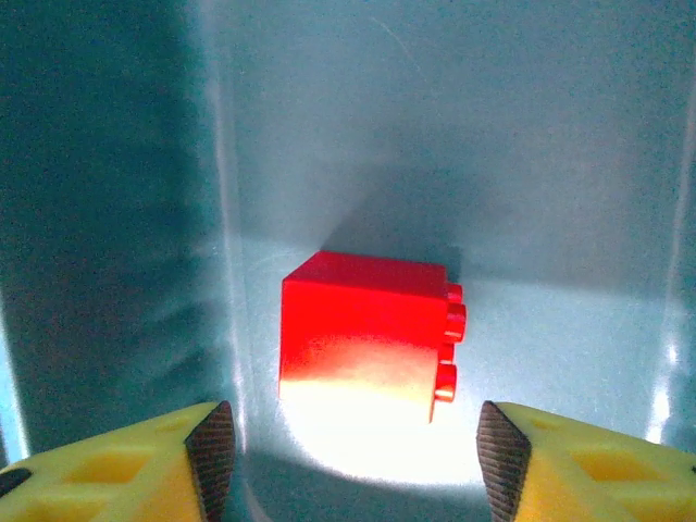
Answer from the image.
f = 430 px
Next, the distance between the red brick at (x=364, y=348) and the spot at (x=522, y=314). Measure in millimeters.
52 mm
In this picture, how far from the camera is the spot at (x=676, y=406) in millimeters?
118 mm
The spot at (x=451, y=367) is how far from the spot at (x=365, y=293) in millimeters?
30 mm
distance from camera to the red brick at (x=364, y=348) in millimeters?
100 mm
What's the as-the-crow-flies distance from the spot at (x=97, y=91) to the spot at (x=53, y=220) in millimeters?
31 mm
